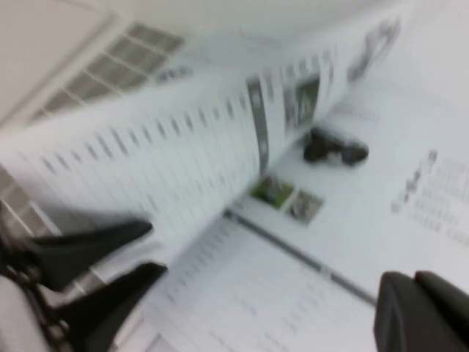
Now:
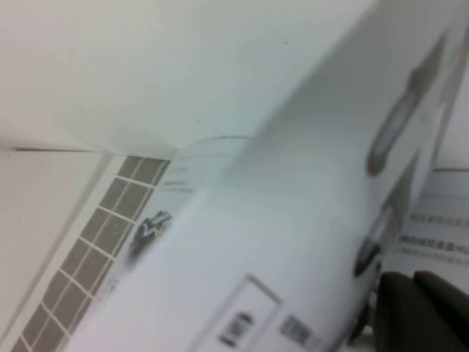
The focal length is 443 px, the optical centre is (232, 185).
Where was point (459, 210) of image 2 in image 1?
[366, 111]
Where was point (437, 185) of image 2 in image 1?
[360, 98]
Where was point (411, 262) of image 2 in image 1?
[336, 130]
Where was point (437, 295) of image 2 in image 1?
on the gripper
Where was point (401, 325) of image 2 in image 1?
on the gripper
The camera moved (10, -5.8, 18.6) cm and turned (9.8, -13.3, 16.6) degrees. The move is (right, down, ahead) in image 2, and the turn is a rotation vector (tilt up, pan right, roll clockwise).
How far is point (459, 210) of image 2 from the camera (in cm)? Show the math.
Same point in image 1: (366, 111)
Lens distortion: small
Corrected for the turn = (366, 111) rotated by (-9.8, 13.3, -16.6) degrees = (464, 130)
Shift in y = 130 − 210 = -80 px
Pixels from centre = 130 − 185 = -55 px
Depth = (focal length × move down − pixels from centre × move ahead) / shift = (443 × (-5.8) − (-55) × 18.6) / (-80) = (-2569.4 − (-1023)) / (-80) = -1546.4 / (-80) = 19.3 cm
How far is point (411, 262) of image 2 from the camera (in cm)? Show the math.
Same point in image 1: (336, 130)
Lens distortion: small
Corrected for the turn = (336, 130) rotated by (-9.8, 13.3, -16.6) degrees = (438, 159)
Shift in y = 159 − 262 = -103 px
Pixels from centre = 159 − 185 = -26 px
Depth = (focal length × move down − pixels from centre × move ahead) / shift = (443 × (-5.8) − (-26) × 18.6) / (-103) = (-2569.4 − (-483.6)) / (-103) = -2085.8 / (-103) = 20.3 cm
